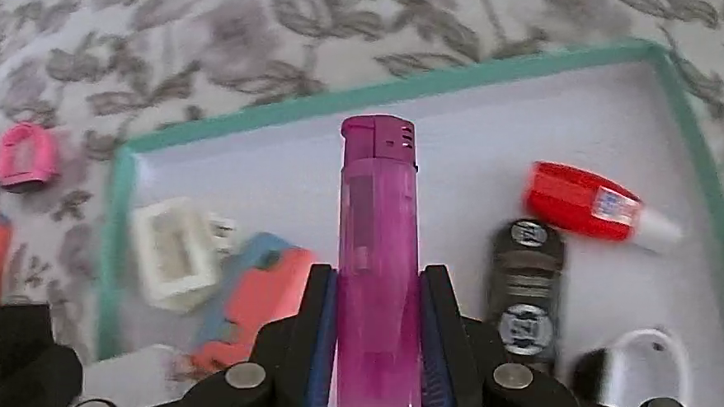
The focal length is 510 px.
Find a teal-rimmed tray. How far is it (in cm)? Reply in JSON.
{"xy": [696, 146], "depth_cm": 20.1}
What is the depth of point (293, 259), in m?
0.22
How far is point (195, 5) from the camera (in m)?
0.35
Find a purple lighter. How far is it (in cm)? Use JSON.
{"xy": [376, 267], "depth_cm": 12.2}
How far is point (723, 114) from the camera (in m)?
0.23
